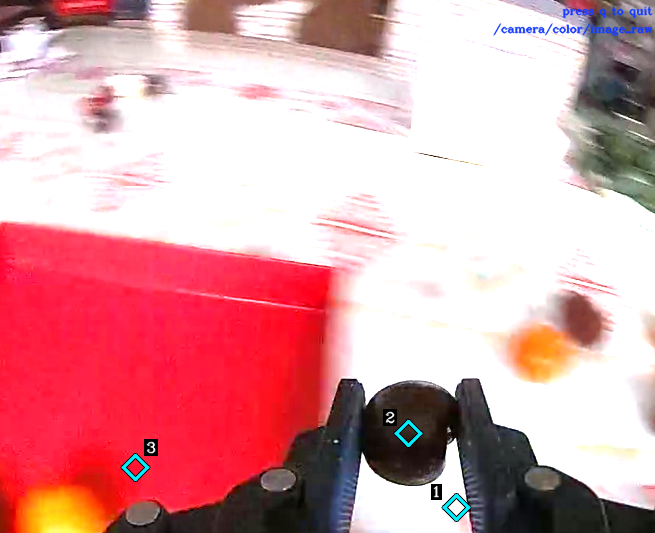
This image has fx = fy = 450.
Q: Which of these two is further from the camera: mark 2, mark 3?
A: Mark 3.
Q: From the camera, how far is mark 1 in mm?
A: 177mm.
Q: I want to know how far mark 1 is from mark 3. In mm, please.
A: 144mm.
